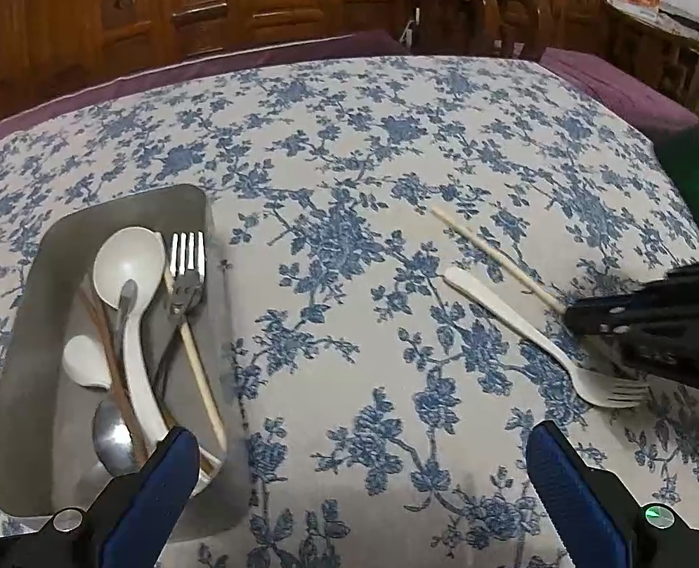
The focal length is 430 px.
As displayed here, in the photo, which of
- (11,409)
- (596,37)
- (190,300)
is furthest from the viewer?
(596,37)

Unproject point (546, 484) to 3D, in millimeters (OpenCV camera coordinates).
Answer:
(50, 51, 93)

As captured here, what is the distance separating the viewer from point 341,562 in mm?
160

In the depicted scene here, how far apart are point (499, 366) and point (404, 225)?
135 mm

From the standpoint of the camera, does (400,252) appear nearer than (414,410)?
No

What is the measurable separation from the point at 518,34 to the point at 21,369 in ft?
3.500

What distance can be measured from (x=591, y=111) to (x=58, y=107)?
4.034ft

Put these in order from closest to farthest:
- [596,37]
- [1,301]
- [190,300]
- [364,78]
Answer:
1. [190,300]
2. [1,301]
3. [364,78]
4. [596,37]

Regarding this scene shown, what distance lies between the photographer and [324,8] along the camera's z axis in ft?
3.547

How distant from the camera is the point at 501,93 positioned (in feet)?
1.758

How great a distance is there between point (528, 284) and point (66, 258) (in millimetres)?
324

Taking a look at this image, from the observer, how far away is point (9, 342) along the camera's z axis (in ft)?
0.581

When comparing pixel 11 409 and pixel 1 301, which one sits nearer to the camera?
pixel 11 409

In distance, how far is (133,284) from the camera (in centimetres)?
25.8

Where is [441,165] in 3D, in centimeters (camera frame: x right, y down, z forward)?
(8.4, -11.0, 38.3)

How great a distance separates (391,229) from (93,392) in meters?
0.231

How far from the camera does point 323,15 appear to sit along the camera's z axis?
1091mm

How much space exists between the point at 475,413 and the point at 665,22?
1864 millimetres

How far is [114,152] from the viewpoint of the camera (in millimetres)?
430

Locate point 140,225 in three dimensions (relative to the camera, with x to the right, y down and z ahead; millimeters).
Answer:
(-147, -43, 279)

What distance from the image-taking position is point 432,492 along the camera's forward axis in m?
0.183

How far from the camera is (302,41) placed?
3.659 ft

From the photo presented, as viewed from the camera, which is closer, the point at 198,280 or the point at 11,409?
the point at 11,409
